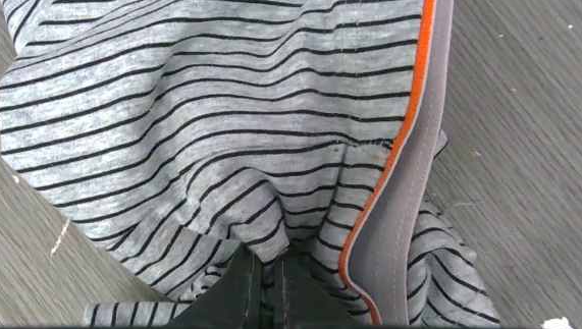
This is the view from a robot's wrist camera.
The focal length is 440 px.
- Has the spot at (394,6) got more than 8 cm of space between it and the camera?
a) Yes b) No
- a
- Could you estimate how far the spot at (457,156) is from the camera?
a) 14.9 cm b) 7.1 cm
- a
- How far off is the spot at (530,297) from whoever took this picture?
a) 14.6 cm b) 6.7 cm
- a
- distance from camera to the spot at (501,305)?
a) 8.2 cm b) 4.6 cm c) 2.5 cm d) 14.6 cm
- d
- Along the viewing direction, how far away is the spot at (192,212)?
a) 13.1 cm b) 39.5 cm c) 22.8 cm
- a
